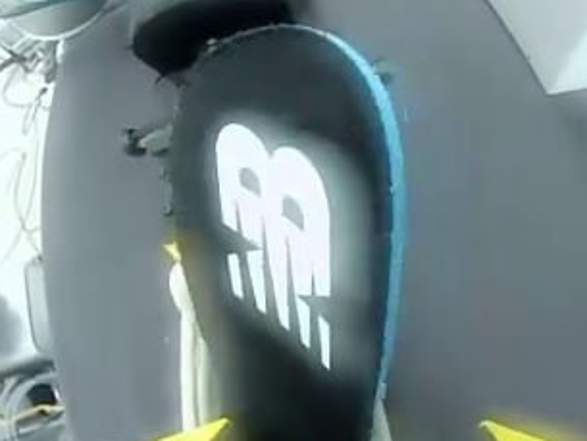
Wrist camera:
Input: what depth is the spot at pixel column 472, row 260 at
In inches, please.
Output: 8.1 inches
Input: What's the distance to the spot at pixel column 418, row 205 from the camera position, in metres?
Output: 0.221 metres
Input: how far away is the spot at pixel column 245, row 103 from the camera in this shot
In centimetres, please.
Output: 8.7 centimetres
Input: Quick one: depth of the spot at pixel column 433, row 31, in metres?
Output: 0.251 metres
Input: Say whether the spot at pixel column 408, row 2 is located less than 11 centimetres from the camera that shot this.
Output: no
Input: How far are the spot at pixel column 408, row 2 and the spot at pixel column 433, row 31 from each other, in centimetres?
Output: 3.4 centimetres
